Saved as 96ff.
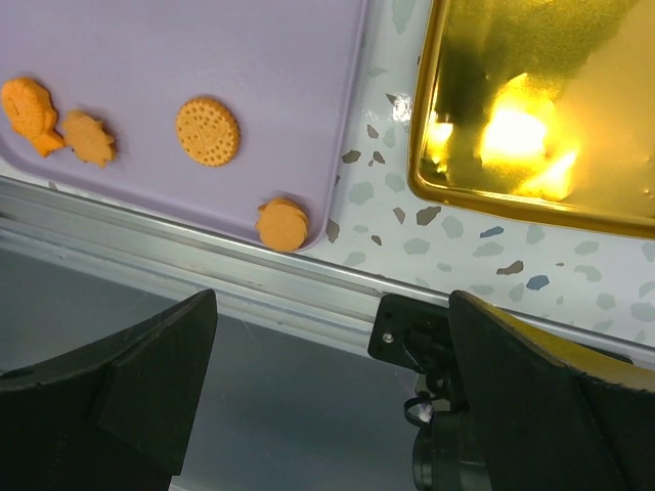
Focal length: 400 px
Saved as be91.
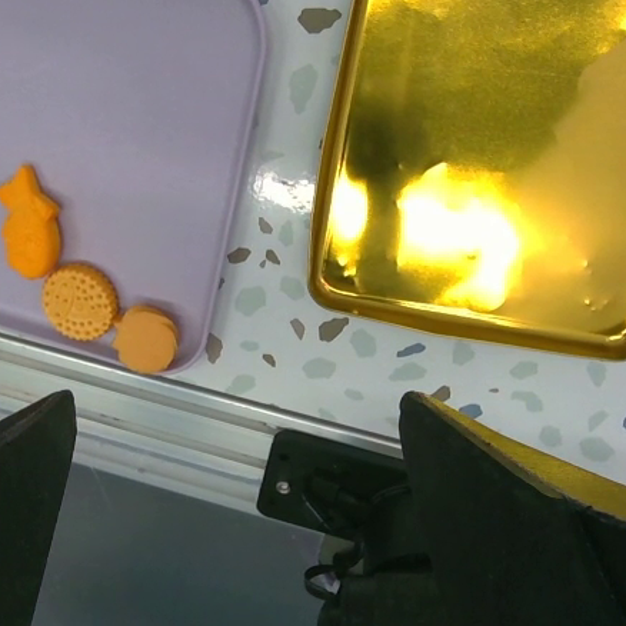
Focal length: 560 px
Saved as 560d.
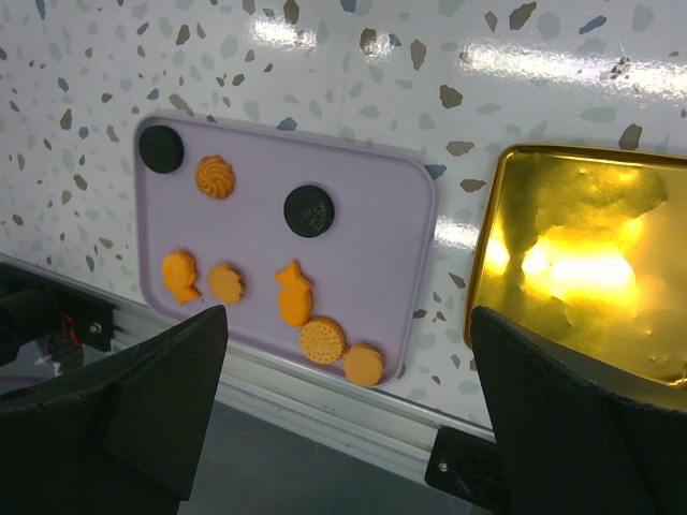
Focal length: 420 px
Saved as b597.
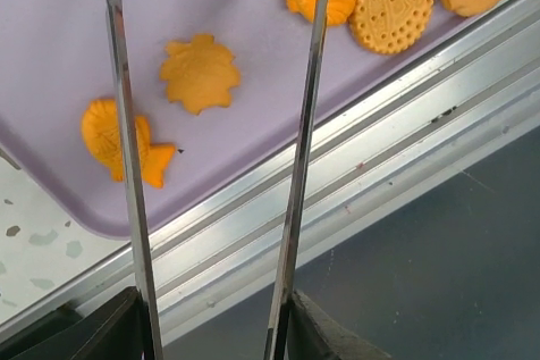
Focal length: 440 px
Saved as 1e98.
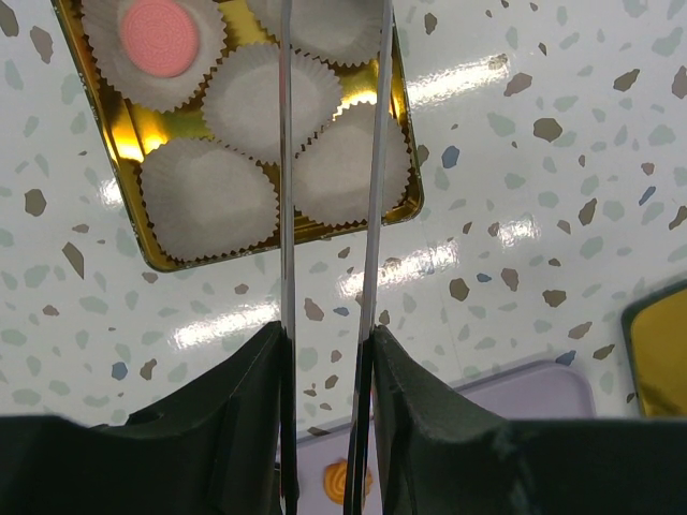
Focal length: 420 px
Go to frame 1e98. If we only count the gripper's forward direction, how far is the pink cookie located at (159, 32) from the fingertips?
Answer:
About 0.186 meters.
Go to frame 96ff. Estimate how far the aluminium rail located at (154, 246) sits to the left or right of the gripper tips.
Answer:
Estimate: 0.167 meters left.
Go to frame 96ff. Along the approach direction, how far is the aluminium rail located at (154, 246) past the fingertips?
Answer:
0.159 meters in the pointing direction.
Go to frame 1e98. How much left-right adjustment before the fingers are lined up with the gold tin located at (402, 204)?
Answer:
Roughly 0.042 meters right.
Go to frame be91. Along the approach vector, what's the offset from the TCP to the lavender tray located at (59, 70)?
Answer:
Approx. 0.209 meters.
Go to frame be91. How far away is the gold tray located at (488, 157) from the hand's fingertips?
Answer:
Distance is 0.195 meters.
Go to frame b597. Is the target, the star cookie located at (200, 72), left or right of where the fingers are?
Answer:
From what I can see, left.
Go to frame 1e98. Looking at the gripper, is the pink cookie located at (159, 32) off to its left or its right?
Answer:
My answer: left.
